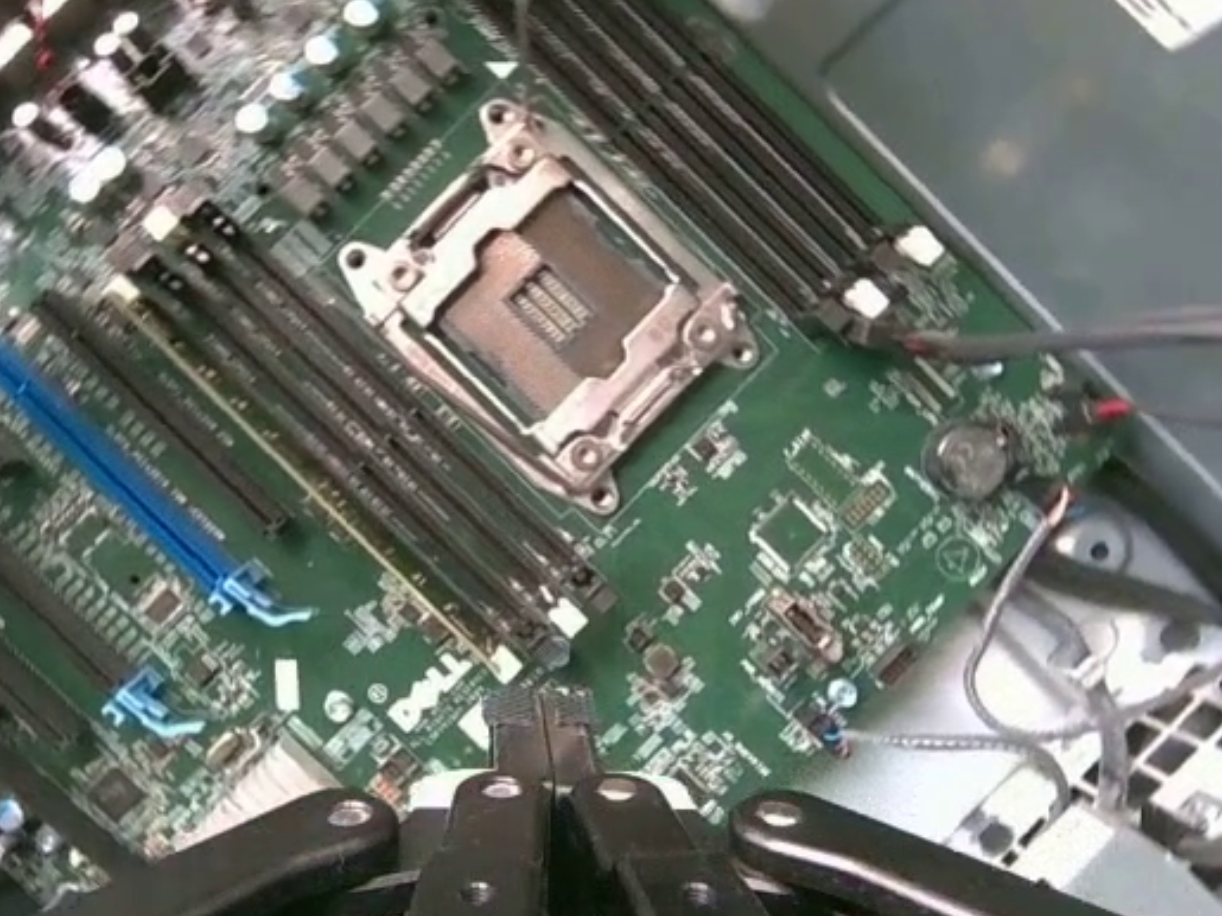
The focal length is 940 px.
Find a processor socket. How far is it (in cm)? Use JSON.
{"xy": [542, 297], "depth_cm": 25.6}
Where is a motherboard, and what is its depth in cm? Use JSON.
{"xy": [380, 354], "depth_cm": 25.7}
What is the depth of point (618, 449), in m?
0.253
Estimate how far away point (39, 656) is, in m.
0.257
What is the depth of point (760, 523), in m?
0.260
